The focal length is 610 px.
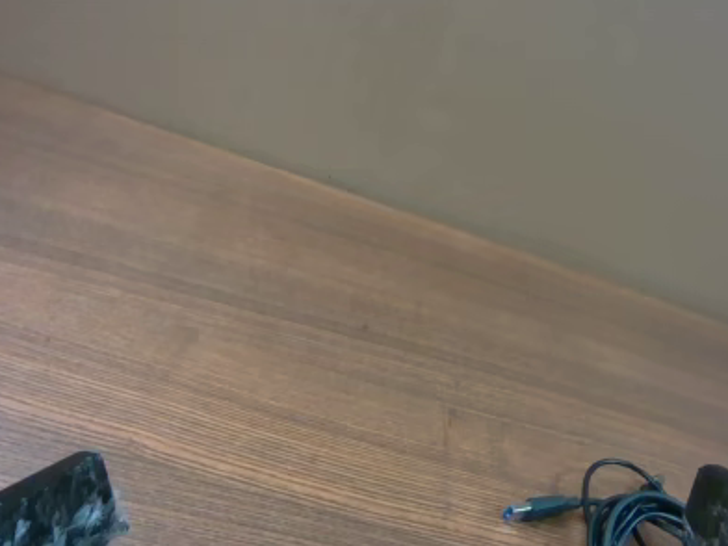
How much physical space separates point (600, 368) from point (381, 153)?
29.9 centimetres

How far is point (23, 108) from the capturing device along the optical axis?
1.821 feet

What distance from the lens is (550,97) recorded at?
1.874ft

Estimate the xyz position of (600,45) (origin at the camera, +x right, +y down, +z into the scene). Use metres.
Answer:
(0.220, -0.211, 0.543)

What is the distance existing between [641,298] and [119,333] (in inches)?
20.66

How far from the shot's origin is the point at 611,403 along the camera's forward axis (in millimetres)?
443

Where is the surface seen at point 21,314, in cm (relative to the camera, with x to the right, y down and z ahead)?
(-18.7, 2.3, 34.2)

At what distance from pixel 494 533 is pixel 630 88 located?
44.1cm

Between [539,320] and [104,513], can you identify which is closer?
[104,513]

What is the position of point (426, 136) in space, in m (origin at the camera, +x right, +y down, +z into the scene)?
(0.064, -0.137, 0.603)

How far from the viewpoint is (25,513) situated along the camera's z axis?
0.251ft

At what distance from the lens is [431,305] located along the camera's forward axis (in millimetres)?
484

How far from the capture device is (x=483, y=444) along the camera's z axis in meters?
0.36

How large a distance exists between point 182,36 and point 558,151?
38.0 centimetres

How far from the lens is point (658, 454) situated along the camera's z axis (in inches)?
16.10

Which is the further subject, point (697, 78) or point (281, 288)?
point (697, 78)

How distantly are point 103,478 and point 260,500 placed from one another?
204mm

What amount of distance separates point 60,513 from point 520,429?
13.47 inches

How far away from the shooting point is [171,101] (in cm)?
61.2

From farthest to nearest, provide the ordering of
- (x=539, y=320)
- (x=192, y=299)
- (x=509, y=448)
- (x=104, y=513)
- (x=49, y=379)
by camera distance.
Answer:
(x=539, y=320), (x=192, y=299), (x=509, y=448), (x=49, y=379), (x=104, y=513)

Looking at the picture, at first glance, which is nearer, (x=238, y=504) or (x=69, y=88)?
(x=238, y=504)

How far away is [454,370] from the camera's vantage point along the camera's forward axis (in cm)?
42.0

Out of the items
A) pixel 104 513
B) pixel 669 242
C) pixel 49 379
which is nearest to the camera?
pixel 104 513
